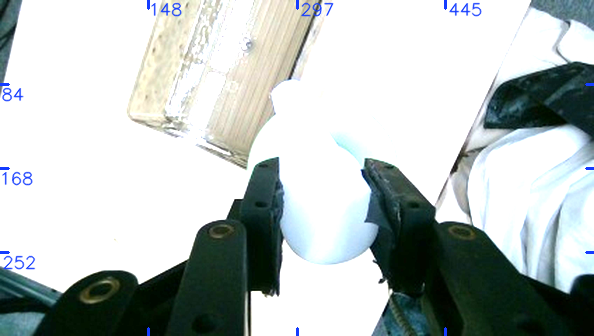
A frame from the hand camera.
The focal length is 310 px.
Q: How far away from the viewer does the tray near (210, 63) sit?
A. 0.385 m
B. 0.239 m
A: A
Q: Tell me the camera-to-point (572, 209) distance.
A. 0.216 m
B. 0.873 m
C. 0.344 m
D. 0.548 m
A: C
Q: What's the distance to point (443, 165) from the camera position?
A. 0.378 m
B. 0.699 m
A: A
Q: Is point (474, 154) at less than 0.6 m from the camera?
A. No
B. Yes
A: B
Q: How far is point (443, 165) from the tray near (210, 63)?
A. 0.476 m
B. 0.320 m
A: B
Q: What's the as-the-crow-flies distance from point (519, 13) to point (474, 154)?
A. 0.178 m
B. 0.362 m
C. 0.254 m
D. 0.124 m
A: A
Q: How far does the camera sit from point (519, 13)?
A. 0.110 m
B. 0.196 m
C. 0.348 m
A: C
